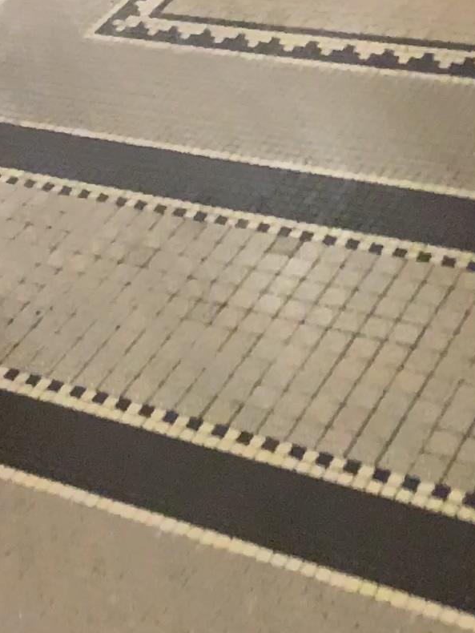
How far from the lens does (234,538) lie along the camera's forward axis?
1.55 meters

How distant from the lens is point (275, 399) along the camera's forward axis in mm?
1715

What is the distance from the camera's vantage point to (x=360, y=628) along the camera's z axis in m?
1.40

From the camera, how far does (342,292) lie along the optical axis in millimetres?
1858

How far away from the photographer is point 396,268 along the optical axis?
187 cm

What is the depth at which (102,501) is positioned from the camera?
164 centimetres

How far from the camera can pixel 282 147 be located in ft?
7.19

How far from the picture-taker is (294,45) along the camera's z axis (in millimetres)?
2444
